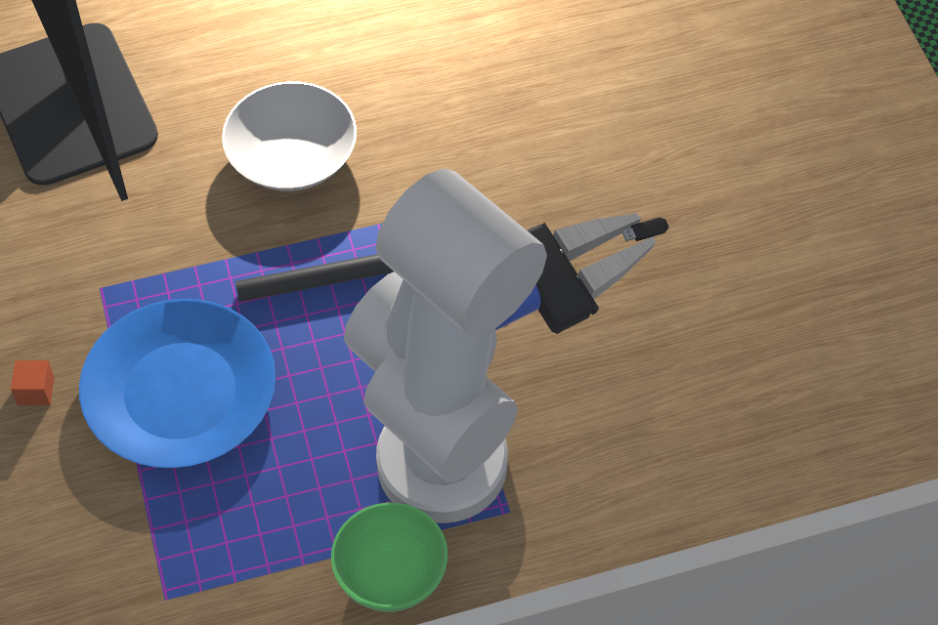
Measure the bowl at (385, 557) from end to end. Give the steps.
True size ≈ 12.2 cm
Edge pixels: (331, 557), (447, 557)
Size in the image = 447 - 331 = 116 px
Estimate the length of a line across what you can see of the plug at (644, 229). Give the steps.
True size ≈ 5.1 cm
Edge pixels: (624, 236), (667, 223)
Size in the image = sqrt((667 - 624)^2 + (236 - 223)^2) = 45 px
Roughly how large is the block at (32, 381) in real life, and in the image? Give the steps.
True size ≈ 5.0 cm
Edge pixels: (32, 360), (32, 404)
Size in the image = 404 - 360 = 44 px
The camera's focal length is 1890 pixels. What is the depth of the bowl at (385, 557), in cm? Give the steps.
Distance from the camera = focal length * true size / size in the image = 1890 * 12.2 / 116 = 198.8 cm
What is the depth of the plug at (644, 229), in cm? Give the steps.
Distance from the camera = focal length * true size / size in the image = 1890 * 5.1 / 45 = 214.2 cm
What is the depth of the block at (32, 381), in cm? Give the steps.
Distance from the camera = focal length * true size / size in the image = 1890 * 5.0 / 44 = 214.8 cm
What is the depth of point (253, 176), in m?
2.284
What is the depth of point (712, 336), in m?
2.183
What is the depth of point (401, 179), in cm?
230.4
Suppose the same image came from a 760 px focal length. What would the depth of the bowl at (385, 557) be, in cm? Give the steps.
Distance from the camera = focal length * true size / size in the image = 760 * 12.2 / 116 = 79.9 cm
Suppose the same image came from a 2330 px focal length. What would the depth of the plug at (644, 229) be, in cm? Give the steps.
Distance from the camera = focal length * true size / size in the image = 2330 * 5.1 / 45 = 264.1 cm
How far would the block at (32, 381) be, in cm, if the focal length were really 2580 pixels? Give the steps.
Distance from the camera = focal length * true size / size in the image = 2580 * 5.0 / 44 = 293.2 cm
